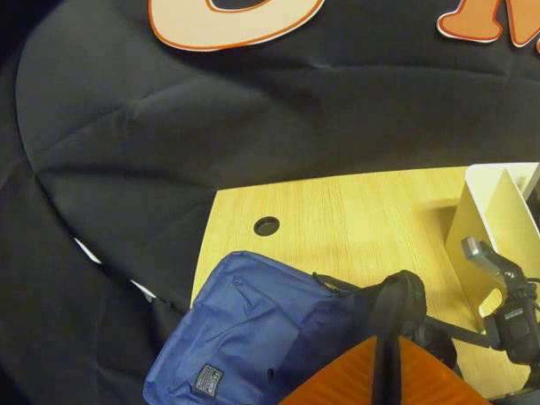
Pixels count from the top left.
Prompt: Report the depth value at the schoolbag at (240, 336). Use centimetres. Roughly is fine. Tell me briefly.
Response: The camera sees the schoolbag at (240, 336) at a depth of 34 centimetres.

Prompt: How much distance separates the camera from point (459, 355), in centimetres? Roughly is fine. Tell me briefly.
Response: Seen from the camera, point (459, 355) lies at a depth of 30 centimetres.

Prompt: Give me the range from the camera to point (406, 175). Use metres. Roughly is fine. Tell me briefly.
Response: The camera sees point (406, 175) at a depth of 0.65 metres.

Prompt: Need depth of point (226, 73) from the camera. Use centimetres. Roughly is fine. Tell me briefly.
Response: Relative to the camera, point (226, 73) sits at a depth of 47 centimetres.

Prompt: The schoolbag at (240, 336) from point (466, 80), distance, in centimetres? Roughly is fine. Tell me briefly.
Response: A straight line from the schoolbag at (240, 336) to point (466, 80) would be 62 centimetres long.

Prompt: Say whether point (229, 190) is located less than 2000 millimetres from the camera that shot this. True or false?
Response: true

